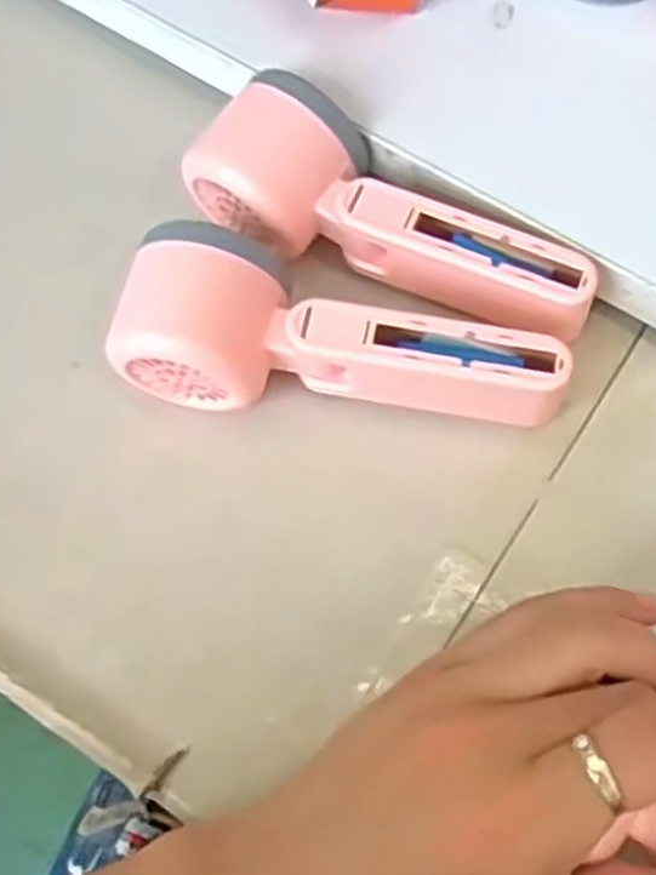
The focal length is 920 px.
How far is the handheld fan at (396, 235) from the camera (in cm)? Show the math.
Edges: (215, 117), (572, 340)
Real span ≈ 16.5 cm
Span in the image = √((572 − 215)² + (340 − 117)²) = 421 px
Distance from the camera = focal length × real span / span in the image = 920 × 16.5 / 421 = 36.1 cm
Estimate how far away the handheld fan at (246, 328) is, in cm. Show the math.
Edges: (126, 275), (552, 418)
Real span ≈ 17.0 cm
Span in the image = √((552 − 126)² + (418 − 275)²) = 449 px
Distance from the camera = focal length × real span / span in the image = 920 × 17.0 / 449 = 34.8 cm
